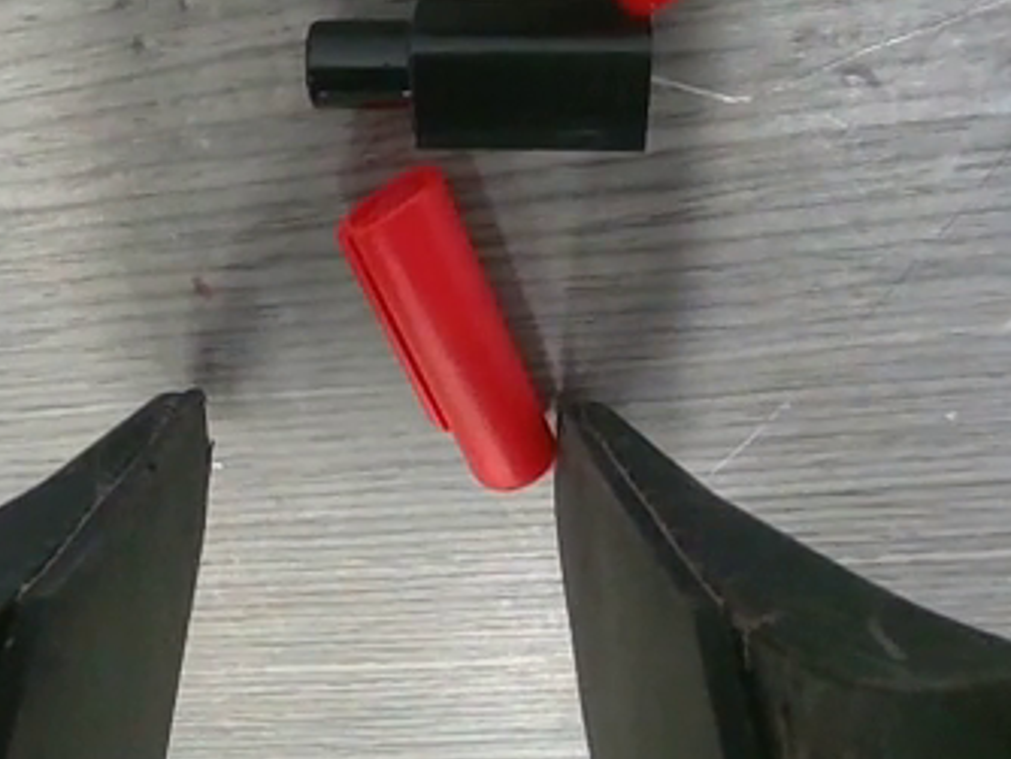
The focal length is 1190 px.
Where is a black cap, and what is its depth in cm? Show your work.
Pixel: (491, 80)
Endpoints: (307, 74), (649, 74)
Size in the image = 649 - 307 = 342 px
Actual size: about 3.3 cm
Depth = focal length * actual size / size in the image = 1190 * 3.3 / 342 = 11.5 cm
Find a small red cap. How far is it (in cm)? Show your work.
Pixel: (452, 331)
Endpoints: (400, 361), (503, 310)
Size in the image = sqrt((503 - 400)^2 + (361 - 310)^2) = 115 px
Actual size: about 1.3 cm
Depth = focal length * actual size / size in the image = 1190 * 1.3 / 115 = 13.5 cm
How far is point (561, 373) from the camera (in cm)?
14.6
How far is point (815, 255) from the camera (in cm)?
13.3
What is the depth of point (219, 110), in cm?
13.1
